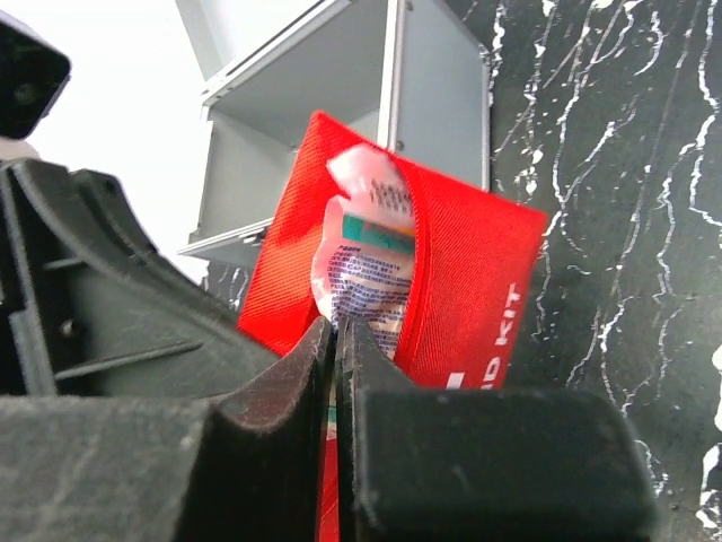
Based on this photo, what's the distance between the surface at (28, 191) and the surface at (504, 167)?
Between the surface at (28, 191) and the surface at (504, 167), the distance is 279 millimetres.

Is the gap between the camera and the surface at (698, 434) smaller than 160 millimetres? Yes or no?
no

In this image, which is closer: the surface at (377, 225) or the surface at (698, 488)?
The surface at (377, 225) and the surface at (698, 488) differ in depth, and the closer of them is the surface at (377, 225).

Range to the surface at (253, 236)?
The distance between the lens and the surface at (253, 236) is 314 millimetres.

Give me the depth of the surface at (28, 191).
From the viewpoint of this photo, the surface at (28, 191) is 148 millimetres away.

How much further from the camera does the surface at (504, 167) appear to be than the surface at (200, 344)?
The distance from the camera to the surface at (504, 167) exceeds that to the surface at (200, 344) by 156 millimetres.

